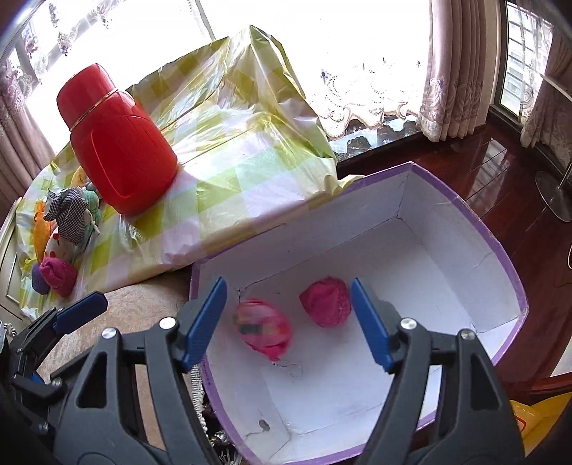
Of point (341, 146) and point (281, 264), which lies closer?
point (281, 264)

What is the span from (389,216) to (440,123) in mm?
945

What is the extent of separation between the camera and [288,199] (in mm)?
214

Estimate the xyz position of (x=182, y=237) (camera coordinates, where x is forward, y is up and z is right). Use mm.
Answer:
(220, -16, -116)

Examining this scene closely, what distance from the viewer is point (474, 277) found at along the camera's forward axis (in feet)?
0.644

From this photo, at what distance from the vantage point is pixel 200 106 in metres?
0.451

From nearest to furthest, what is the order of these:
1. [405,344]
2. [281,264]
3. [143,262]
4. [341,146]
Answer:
1. [405,344]
2. [143,262]
3. [281,264]
4. [341,146]

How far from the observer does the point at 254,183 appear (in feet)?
0.786

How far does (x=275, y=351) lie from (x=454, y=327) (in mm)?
239

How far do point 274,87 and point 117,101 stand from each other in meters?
0.219

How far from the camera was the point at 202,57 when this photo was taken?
475mm

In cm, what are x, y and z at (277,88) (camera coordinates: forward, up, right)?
(26.6, 18.6, -1.5)

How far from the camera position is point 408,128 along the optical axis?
3.404 feet

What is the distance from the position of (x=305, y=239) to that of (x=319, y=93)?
30.72 inches

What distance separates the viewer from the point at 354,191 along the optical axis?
0.244 m

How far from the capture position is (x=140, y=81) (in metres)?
0.462

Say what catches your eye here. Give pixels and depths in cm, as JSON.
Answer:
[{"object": "red thermos", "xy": [118, 143], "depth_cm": 19.4}, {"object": "pink printed pouch", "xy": [265, 329], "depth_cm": 21.5}, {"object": "rolled pink knitted sock", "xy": [327, 302], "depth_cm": 24.8}]

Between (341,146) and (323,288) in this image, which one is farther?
(341,146)
